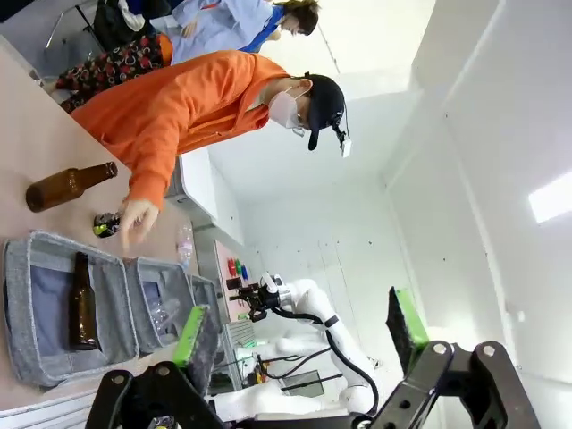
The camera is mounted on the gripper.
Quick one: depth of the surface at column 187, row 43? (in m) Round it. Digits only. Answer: 1.33
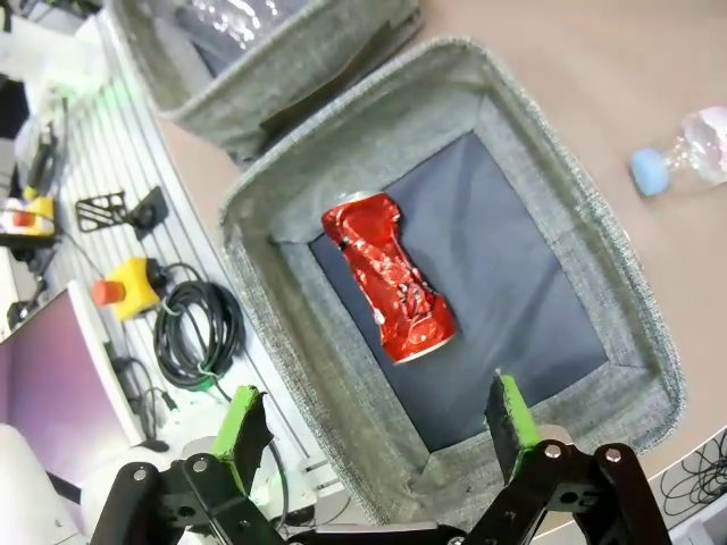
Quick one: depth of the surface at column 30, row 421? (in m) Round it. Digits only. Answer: 0.56
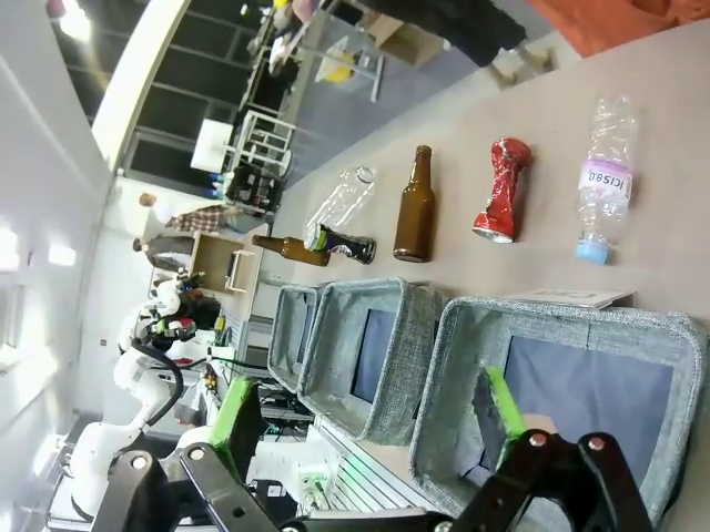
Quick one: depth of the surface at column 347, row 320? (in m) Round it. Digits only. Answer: 0.76
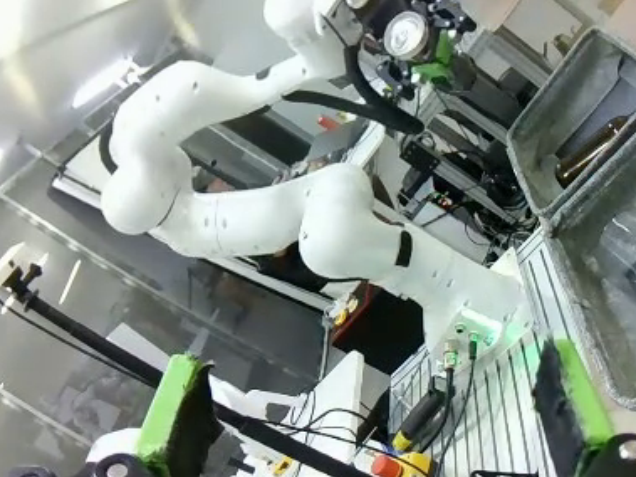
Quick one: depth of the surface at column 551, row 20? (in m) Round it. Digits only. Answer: 2.74
